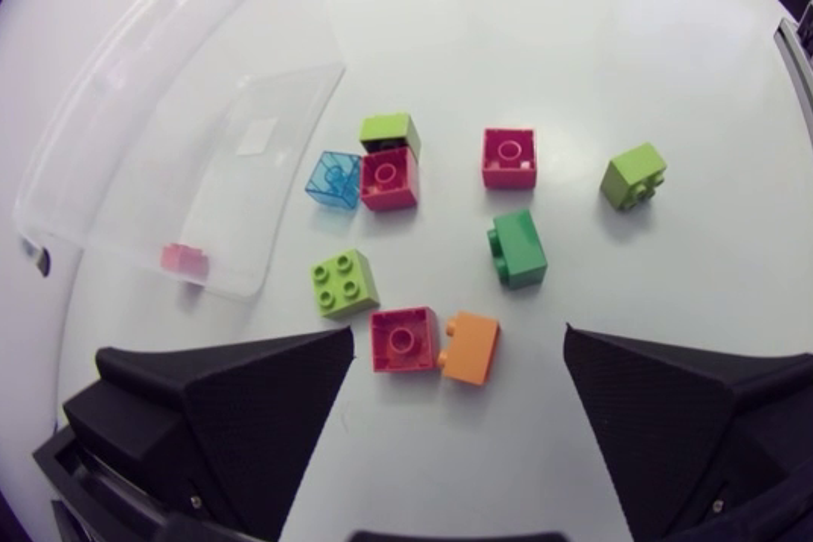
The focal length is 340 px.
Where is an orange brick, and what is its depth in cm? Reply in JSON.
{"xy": [463, 359], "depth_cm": 15.2}
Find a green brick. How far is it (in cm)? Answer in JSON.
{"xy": [342, 278], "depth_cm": 18.7}
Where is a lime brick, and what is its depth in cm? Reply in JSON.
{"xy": [634, 169], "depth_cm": 17.0}
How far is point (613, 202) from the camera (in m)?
0.194
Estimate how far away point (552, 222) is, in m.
0.200
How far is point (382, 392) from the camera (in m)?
0.181
